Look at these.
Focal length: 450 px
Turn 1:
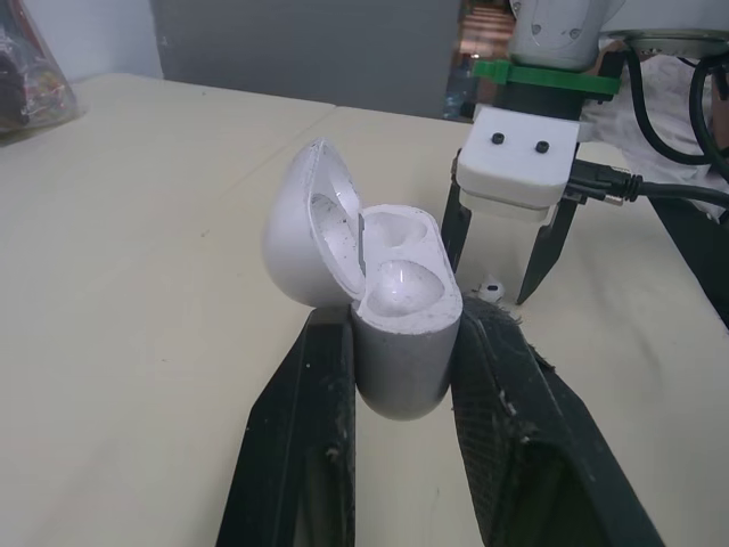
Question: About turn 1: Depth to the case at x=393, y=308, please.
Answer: Estimated at 0.081 m.

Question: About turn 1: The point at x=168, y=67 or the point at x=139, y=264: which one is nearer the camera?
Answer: The point at x=139, y=264, by the look of it.

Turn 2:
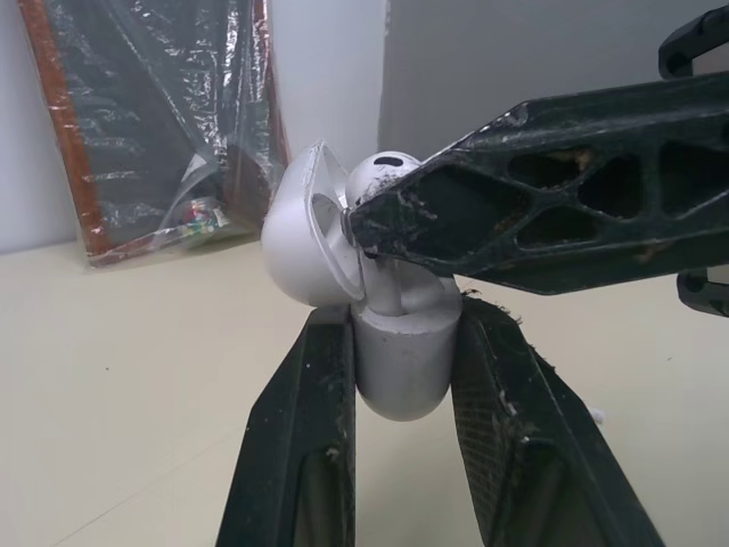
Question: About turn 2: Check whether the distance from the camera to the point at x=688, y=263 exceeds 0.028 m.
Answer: Yes

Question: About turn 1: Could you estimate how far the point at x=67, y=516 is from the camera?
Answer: Roughly 0.167 m from the viewpoint.

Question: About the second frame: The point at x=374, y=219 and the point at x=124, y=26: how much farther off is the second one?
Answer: My estimate is 0.369 m.

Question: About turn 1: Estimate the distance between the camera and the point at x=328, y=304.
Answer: It's roughly 0.082 m from the lens.

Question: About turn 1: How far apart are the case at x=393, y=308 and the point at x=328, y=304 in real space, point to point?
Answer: Estimated: 0.012 m.

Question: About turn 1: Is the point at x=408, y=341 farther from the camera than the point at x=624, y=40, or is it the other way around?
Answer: I'd go with the point at x=624, y=40.

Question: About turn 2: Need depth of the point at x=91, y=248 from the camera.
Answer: Roughly 0.445 m.

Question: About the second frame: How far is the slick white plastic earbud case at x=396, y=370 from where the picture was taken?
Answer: It's about 0.080 m away.

